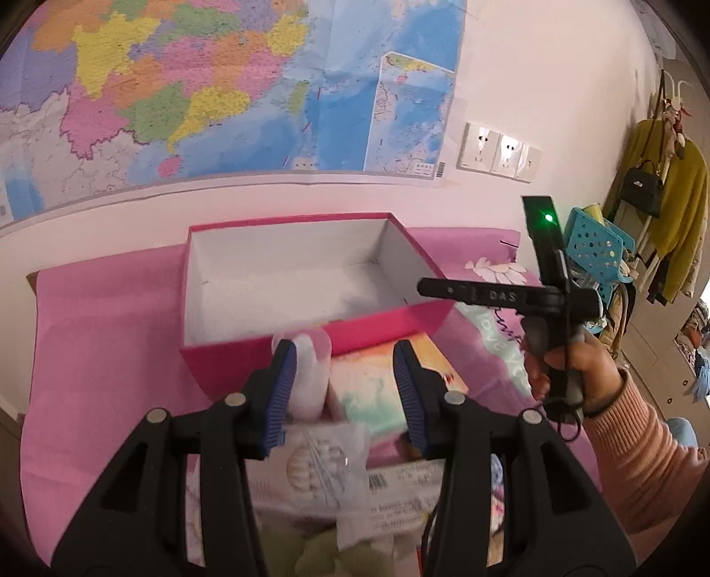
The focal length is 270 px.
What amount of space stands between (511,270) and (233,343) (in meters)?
0.567

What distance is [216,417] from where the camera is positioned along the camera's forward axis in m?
0.065

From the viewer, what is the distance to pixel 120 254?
1.015 feet

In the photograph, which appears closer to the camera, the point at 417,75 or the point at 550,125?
the point at 417,75

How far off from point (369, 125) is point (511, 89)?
0.307m

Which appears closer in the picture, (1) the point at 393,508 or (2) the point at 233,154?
(1) the point at 393,508

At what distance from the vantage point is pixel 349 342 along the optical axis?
252mm

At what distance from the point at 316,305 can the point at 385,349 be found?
0.133 m

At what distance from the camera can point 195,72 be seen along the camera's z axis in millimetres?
217

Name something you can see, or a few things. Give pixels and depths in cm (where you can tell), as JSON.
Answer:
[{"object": "pink sleeve", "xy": [645, 451]}, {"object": "blue basket", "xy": [594, 248]}, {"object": "box", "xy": [231, 367], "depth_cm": 22.0}, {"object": "white roll", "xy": [305, 377], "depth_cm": 19.1}, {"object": "pastel tissue pack", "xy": [373, 385], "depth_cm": 22.5}, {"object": "barcoded pack", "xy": [399, 479], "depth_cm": 17.8}]

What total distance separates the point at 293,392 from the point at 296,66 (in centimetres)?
35.3

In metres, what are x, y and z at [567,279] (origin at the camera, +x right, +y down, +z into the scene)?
(0.177, 0.000, 0.163)

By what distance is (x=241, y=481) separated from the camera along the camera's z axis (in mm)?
45

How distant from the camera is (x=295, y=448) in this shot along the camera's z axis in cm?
18.5

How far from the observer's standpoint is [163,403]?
0.220 meters

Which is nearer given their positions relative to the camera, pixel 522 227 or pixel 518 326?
pixel 518 326

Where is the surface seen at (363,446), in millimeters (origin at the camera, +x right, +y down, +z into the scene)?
(15, 128, 181)

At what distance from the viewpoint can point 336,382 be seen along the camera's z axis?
0.747 ft
